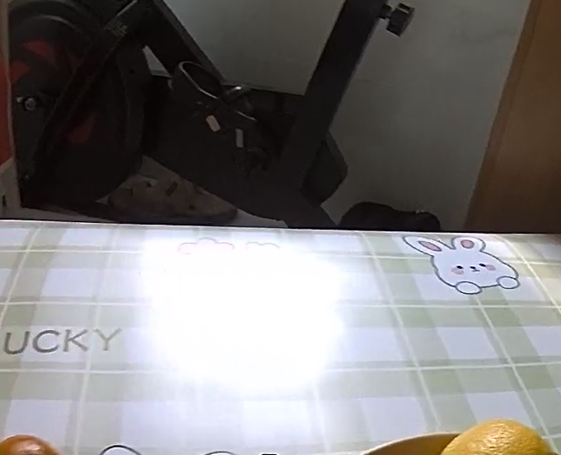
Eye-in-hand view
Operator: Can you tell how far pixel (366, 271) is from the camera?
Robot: Its depth is about 0.44 m.
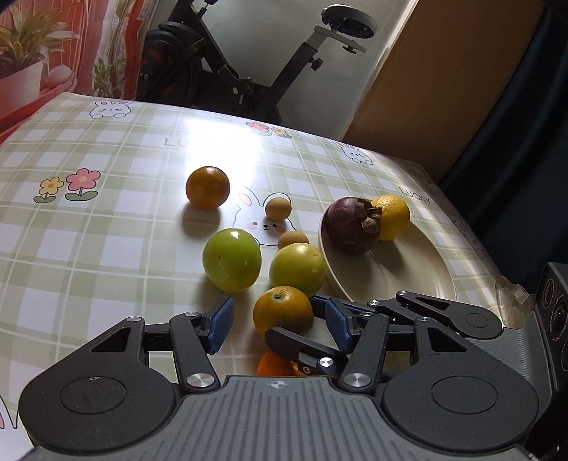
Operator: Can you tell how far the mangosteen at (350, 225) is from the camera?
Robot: Its depth is about 0.25 m.
